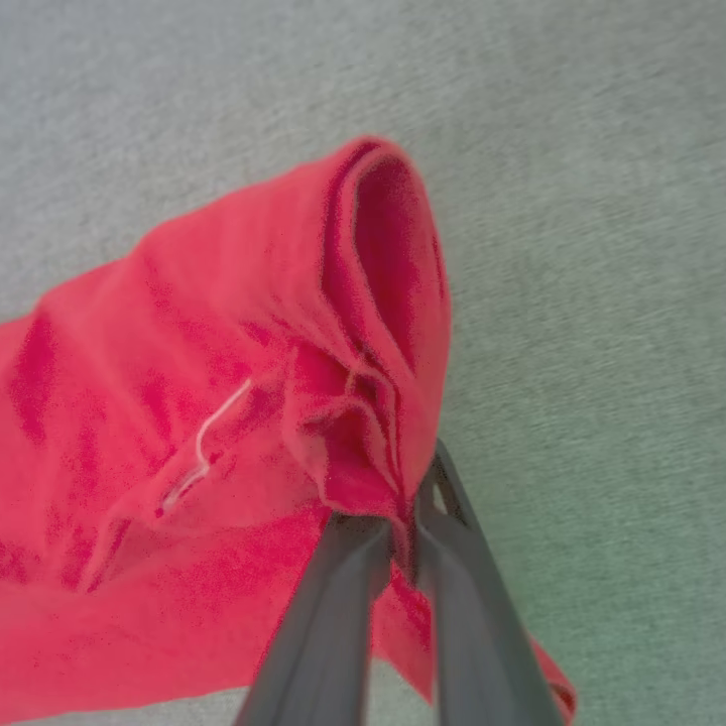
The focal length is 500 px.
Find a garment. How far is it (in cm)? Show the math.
Position in the image: (46, 500)
Edges: (39, 300), (226, 687)
Apparent span = √((226 - 39)² + (687 - 300)²) = 430 px
Physical span ≈ 13.6 cm
Distance from the camera = focal length · physical span / apparent span = 500 · 13.6 / 430 = 15.8 cm
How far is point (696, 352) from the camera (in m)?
0.125
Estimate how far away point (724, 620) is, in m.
0.126
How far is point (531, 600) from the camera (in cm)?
13.7
